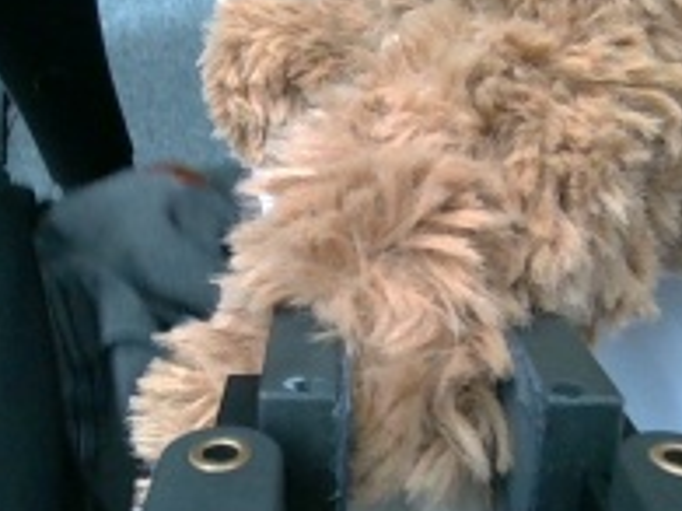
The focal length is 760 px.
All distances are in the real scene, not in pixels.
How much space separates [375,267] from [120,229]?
31.3cm

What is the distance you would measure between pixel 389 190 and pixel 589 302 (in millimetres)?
28

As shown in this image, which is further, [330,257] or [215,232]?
[215,232]

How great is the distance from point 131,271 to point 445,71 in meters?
0.30

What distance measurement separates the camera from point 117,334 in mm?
319

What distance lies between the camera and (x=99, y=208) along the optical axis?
1.290 feet

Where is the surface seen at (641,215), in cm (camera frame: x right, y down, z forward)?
(3.8, -0.5, 9.6)

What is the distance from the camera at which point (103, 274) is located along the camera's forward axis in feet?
1.16

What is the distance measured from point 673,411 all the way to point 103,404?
212mm

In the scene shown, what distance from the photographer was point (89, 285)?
34.3 cm

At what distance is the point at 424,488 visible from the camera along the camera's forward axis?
8.7 centimetres

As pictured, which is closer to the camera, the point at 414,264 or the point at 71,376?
the point at 414,264

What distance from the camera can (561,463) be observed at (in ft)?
0.25

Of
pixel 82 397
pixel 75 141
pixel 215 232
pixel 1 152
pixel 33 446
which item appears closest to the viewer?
pixel 33 446

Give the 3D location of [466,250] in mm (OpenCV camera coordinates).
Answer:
(14, -1, 87)

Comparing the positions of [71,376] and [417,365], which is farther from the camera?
[71,376]

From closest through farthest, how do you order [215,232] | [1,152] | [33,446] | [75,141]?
[33,446]
[215,232]
[75,141]
[1,152]

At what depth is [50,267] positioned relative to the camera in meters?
0.36

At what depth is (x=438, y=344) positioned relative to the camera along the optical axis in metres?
0.09

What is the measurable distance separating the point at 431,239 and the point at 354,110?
2.1 centimetres

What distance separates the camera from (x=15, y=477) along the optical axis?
0.816ft

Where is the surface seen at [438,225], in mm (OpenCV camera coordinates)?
(11, -3, 89)

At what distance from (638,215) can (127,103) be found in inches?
52.38
